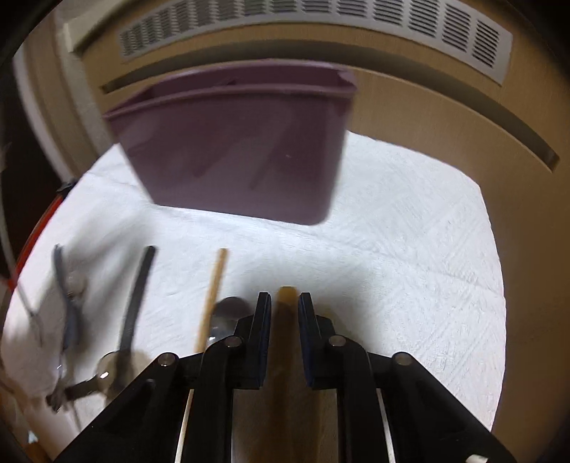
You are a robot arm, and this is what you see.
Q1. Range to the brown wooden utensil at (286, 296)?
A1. 139 mm.

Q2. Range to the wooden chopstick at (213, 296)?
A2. 140 mm.

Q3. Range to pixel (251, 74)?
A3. 139 mm.

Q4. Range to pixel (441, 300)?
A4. 129 mm.

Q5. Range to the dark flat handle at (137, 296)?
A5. 139 mm.

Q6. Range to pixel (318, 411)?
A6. 98 mm.

